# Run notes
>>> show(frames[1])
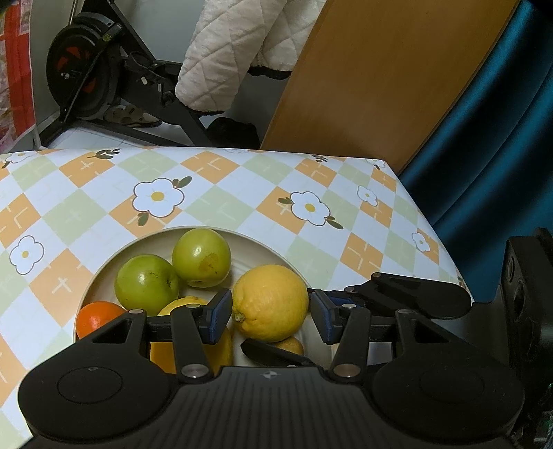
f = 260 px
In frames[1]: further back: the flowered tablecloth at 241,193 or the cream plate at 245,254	flowered tablecloth
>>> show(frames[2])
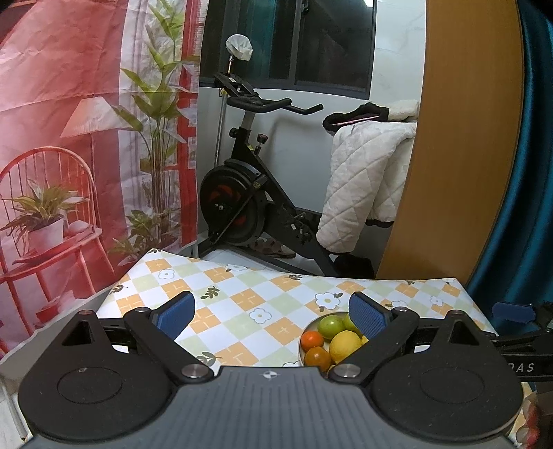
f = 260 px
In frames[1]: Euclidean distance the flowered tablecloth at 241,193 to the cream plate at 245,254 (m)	0.096
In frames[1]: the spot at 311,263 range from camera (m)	0.270
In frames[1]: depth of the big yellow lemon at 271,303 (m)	0.156
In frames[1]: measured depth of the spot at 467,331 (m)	0.116
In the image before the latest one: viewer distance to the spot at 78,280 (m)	0.173
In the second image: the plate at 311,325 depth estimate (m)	0.448
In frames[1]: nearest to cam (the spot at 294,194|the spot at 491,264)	spot at 294,194
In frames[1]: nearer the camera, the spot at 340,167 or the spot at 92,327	spot at 92,327
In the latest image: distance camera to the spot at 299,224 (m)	1.044
